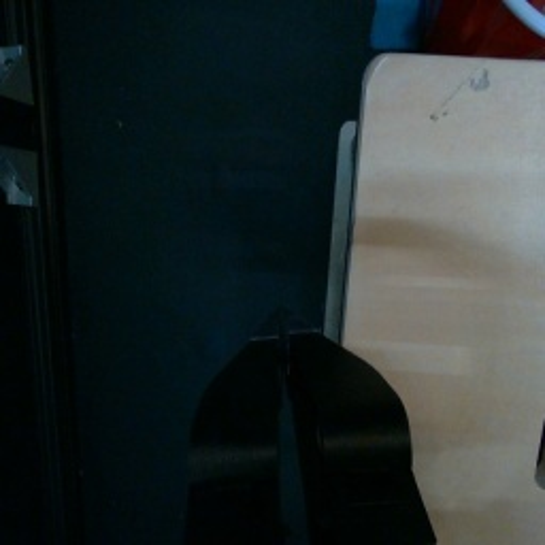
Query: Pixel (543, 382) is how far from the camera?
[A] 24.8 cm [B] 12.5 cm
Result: [B]
